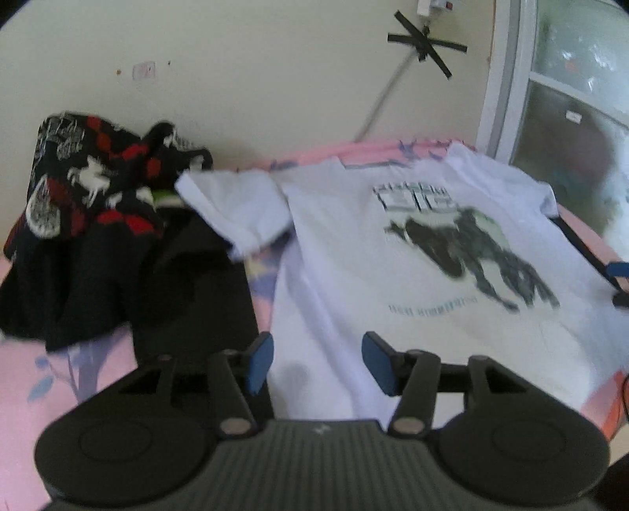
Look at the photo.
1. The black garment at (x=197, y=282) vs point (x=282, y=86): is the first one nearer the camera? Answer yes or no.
Yes.
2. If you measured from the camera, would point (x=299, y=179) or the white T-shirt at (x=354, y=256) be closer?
white T-shirt at (x=354, y=256)
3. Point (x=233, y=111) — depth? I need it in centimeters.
39.8
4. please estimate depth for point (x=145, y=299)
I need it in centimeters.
22.4
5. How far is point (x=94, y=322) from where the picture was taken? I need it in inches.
7.8
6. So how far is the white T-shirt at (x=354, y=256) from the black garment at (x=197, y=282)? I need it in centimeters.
15.2
